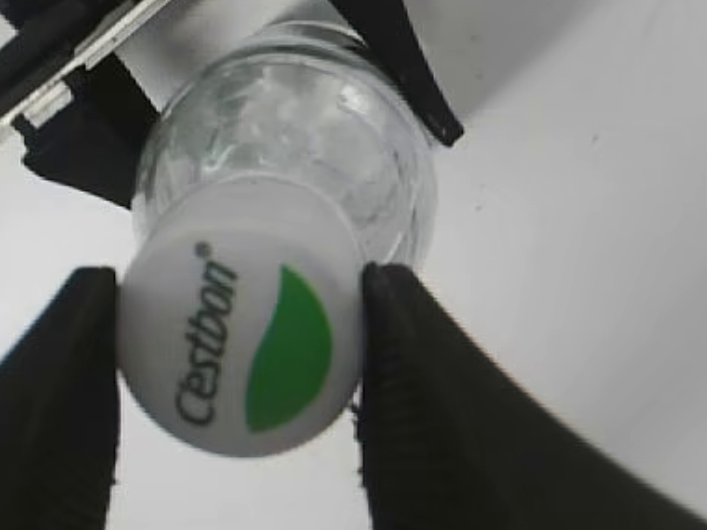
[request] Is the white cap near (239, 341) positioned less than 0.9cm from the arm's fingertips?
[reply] no
